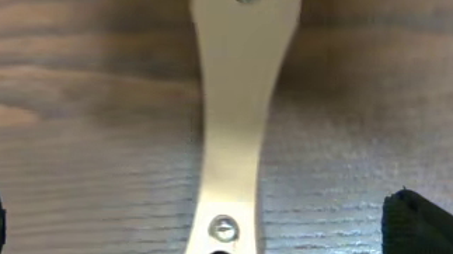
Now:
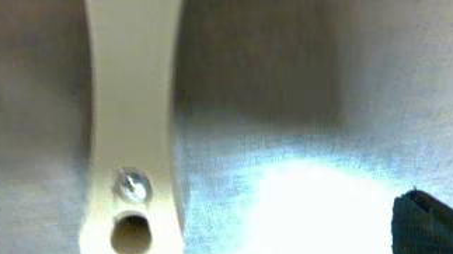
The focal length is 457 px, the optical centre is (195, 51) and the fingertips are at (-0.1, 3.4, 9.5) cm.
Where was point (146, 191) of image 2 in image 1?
[234, 234]
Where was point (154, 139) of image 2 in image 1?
[244, 195]
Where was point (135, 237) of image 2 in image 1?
out of view
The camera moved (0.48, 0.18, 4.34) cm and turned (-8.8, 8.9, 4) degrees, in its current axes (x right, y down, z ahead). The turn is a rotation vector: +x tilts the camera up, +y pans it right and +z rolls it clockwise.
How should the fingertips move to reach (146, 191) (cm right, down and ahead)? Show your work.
Same point in image 1: (234, 234)
Lens distortion: small
Corrected for the turn = (234, 234) rotated by (8.8, -8.9, -4) degrees = (172, 156)
Shift in y = 156 - 191 = -35 px
Pixels from centre = 156 - 51 = 105 px
Depth = (focal length * move down - pixels from centre * move ahead) / shift = (457 * 0.18 - 105 * 4.34) / (-35) = (82.26 - 455.7) / (-35) = -373.44 / (-35) = 10.7 cm
Right of the camera = (x - centre x) * depth / focal length = (146 - 195) * 10.7 / 457 = -1.1 cm
Down from the camera = (y - centre y) * depth / focal length = (191 - 51) * 10.7 / 457 = 3.3 cm
From the fingertips = (right, down, depth) - fingertips = (-1.1, 3.3, 10.7) - (-0.1, 3.4, 9.5) = (-1.0, -0.1, 1.2) cm
Between the fingers? maybe
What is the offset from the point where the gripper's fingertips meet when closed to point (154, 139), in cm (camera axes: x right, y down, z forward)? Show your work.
Same point in image 1: (244, 195)
Lens distortion: small
Corrected for the turn = (244, 195) rotated by (8.8, -8.9, -4) degrees = (179, 119)
Shift in x = 179 - 154 = 25 px
Pixels from centre = 179 - 195 = -16 px
Depth = (focal length * move right - pixels from centre * move ahead) / shift = (457 * 0.48 - (-16) * 4.34) / 25 = (219.36 - (-69.44)) / 25 = 288.8 / 25 = 11.6 cm
Right of the camera = (x - centre x) * depth / focal length = (154 - 195) * 11.6 / 457 = -1.0 cm
Down from the camera = (y - centre y) * depth / focal length = (139 - 51) * 11.6 / 457 = 2.2 cm
From the fingertips = (right, down, depth) - fingertips = (-1.0, 2.2, 11.6) - (-0.1, 3.4, 9.5) = (-0.9, -1.2, 2.1) cm
Between the fingers? no
